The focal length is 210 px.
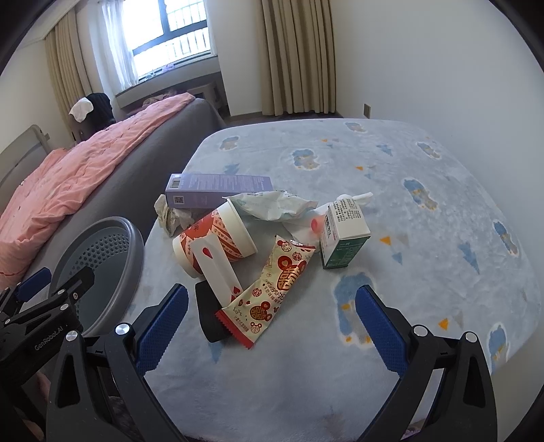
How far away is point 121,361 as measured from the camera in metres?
0.044

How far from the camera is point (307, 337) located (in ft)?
0.593

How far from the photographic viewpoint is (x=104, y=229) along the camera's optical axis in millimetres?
328

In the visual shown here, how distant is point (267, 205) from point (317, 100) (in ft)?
6.209

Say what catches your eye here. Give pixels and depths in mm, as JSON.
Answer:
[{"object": "paper cup", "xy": [218, 238], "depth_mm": 204}, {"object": "blue rug", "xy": [425, 221], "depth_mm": 254}, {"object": "snack wrapper", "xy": [272, 289], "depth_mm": 195}]

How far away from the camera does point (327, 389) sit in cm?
14.2

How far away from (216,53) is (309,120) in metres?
1.904

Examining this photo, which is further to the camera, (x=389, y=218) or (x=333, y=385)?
(x=389, y=218)

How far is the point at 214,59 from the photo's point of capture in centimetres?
155.2

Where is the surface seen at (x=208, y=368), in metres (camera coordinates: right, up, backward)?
(-0.063, -0.138, -0.165)

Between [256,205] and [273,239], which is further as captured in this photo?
[273,239]

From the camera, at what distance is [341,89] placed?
1.439 m

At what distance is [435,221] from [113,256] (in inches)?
24.79

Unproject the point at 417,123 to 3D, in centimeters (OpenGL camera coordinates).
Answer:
(63.8, 46.1, -67.1)

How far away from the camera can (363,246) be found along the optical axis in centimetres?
24.4

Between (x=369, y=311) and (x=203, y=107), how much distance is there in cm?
122.0

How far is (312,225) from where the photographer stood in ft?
0.795

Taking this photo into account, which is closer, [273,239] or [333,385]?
[333,385]
